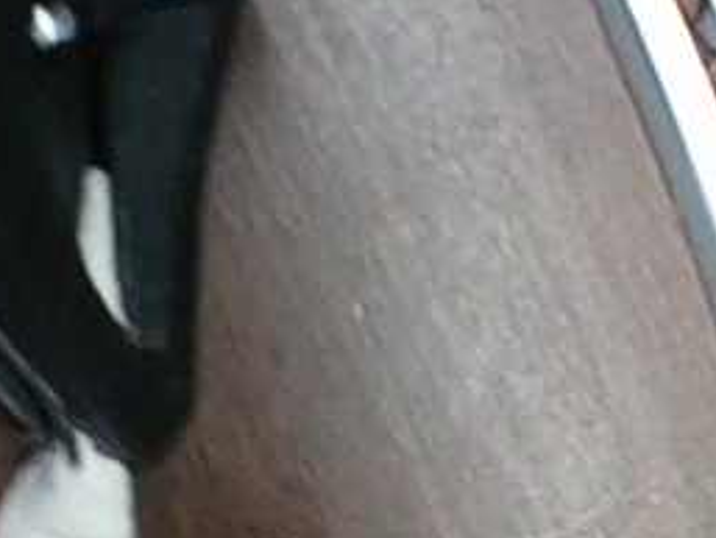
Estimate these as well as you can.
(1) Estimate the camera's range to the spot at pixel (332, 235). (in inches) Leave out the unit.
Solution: 5.9
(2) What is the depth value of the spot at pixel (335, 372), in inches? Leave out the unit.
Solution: 5.8
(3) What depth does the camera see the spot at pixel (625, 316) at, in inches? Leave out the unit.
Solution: 6.1
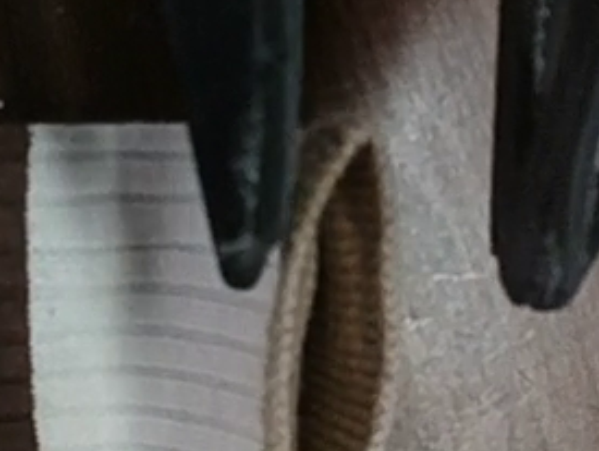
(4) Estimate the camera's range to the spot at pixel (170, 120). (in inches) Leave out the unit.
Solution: 4.8
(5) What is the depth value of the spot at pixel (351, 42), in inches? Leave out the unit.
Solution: 5.1
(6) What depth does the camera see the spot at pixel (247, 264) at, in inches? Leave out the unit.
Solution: 2.7
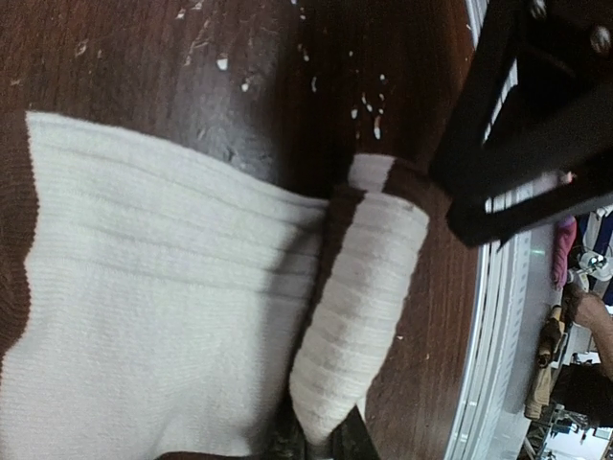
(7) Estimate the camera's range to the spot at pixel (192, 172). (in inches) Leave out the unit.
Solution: 2.7
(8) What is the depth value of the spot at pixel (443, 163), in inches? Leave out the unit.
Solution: 3.0
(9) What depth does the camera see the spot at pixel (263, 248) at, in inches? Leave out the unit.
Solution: 3.2
